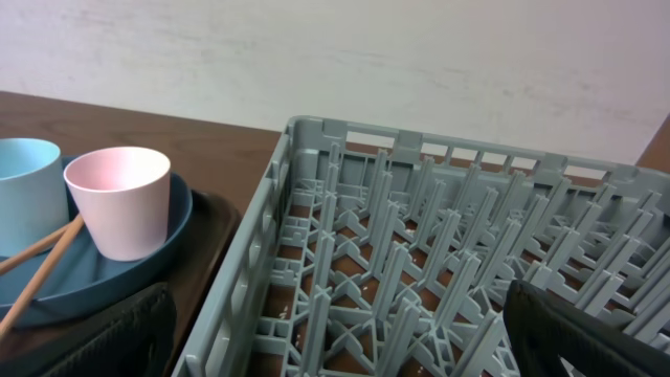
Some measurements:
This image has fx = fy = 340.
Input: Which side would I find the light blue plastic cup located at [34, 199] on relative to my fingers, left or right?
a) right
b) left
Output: b) left
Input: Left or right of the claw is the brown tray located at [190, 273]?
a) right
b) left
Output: b) left
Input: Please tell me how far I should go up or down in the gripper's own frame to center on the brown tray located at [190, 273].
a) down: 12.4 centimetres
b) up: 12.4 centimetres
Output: a) down: 12.4 centimetres
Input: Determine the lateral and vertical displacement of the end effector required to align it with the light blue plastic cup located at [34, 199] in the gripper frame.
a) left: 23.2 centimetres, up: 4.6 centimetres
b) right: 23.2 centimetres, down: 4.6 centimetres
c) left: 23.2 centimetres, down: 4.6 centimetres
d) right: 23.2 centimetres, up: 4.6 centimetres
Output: c) left: 23.2 centimetres, down: 4.6 centimetres
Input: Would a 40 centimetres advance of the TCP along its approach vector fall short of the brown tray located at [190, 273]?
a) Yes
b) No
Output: b) No
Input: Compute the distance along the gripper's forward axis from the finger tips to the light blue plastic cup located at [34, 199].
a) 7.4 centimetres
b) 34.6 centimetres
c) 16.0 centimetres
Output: c) 16.0 centimetres
